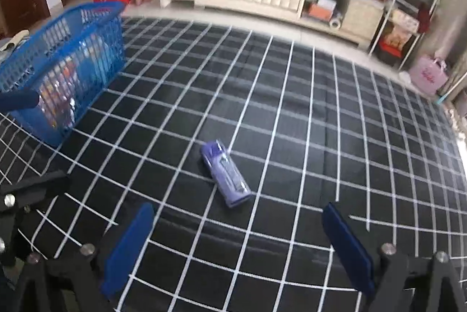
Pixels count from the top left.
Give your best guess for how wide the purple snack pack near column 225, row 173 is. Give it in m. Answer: About 0.033m across.
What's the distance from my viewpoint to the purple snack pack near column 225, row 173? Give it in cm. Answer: It's 25.4cm away.
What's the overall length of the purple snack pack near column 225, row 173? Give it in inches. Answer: I make the purple snack pack near column 225, row 173 about 3.4in.
